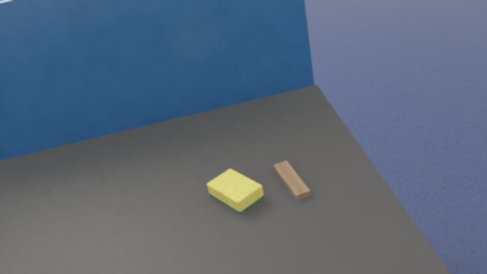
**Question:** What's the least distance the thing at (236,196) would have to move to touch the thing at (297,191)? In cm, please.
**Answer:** 5.7cm

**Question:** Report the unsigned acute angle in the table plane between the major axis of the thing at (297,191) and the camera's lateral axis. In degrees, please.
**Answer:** 72°

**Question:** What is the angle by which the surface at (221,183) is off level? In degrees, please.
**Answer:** 0°

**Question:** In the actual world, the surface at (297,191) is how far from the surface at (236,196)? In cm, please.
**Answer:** 13.2cm

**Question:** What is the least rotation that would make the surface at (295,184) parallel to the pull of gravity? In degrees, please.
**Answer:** 90°

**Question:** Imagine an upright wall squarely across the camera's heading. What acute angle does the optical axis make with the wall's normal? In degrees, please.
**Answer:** 31°

